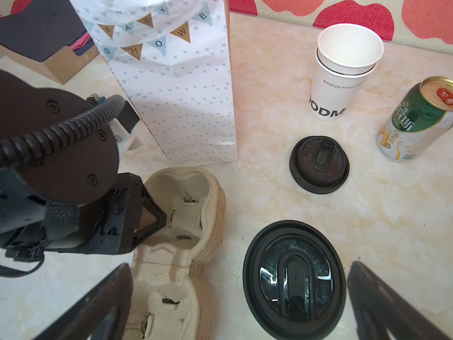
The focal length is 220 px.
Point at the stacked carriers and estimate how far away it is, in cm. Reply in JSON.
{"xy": [215, 220], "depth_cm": 23.5}
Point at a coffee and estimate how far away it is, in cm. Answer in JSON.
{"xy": [294, 281], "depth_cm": 18.0}
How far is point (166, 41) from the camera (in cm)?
18.9
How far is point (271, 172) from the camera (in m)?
0.362
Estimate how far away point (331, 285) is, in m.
0.179
